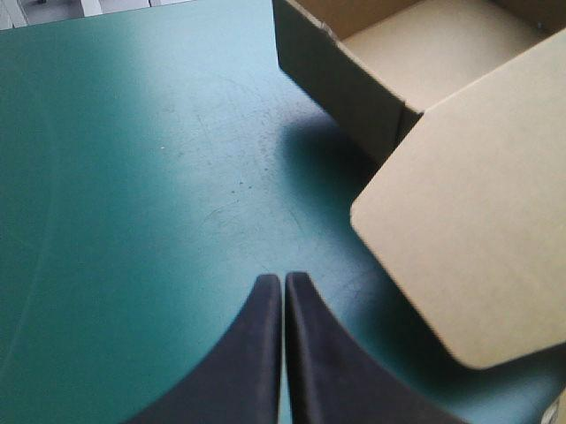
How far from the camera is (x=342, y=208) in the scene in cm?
39.8

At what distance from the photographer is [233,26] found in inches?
25.57

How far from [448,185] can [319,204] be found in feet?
0.49

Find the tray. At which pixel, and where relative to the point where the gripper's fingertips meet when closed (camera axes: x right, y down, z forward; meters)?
(416, 53), offset (0.141, -0.175, 0.342)

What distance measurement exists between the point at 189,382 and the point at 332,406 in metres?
0.02

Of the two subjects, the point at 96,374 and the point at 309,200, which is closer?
the point at 96,374

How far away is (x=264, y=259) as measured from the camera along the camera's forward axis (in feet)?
1.19

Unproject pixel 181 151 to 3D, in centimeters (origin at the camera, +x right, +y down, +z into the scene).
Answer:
(-10.3, -4.1, 46.0)

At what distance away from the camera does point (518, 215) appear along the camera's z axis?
0.24m

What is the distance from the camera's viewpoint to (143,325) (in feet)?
1.07

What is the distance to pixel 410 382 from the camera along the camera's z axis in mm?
293

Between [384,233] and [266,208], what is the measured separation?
0.475ft

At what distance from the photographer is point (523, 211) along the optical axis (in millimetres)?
244

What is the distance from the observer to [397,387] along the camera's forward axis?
0.07 metres

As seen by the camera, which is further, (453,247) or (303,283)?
(453,247)

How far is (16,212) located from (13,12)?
1730 millimetres

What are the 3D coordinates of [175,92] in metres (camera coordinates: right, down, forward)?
(-0.127, -0.120, 0.535)

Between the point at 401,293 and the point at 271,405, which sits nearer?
the point at 271,405
